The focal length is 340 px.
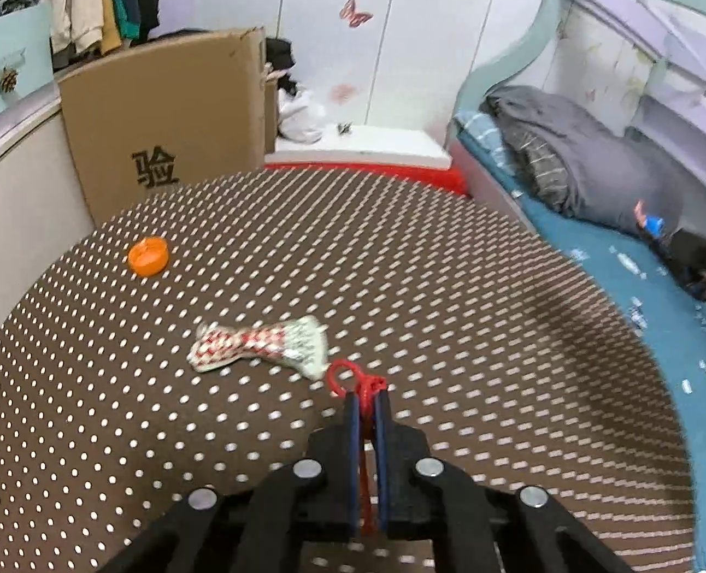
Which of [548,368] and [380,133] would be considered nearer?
[548,368]

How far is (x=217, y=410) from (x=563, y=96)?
182.5cm

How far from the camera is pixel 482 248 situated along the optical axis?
0.892ft

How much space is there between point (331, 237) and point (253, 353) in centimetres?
11.7

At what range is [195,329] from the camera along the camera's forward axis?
0.18m

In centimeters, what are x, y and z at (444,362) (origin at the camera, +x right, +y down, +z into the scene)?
(5.4, 4.4, 18.8)

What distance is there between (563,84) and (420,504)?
6.106 ft

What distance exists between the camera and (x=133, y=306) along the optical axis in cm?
19.0

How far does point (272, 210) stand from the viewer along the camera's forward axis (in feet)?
0.90

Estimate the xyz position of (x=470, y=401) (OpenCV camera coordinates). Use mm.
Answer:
(66, 63, 171)

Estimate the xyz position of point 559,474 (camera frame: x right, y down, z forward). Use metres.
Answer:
(0.117, 0.104, 0.140)

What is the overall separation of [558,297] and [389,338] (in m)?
0.16

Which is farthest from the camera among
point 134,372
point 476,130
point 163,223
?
point 476,130

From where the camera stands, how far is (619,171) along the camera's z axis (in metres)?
0.86

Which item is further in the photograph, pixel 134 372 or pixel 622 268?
pixel 622 268

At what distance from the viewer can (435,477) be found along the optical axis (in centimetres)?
6.9

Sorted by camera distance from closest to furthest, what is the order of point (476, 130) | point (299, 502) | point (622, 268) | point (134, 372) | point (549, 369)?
point (299, 502), point (134, 372), point (549, 369), point (622, 268), point (476, 130)

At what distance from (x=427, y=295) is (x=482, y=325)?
0.04 metres

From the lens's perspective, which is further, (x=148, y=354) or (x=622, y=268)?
(x=622, y=268)

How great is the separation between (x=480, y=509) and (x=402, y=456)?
28mm

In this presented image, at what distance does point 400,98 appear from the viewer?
4.175 ft

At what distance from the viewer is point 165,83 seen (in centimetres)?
49.7

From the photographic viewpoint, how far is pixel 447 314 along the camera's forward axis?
0.705 feet
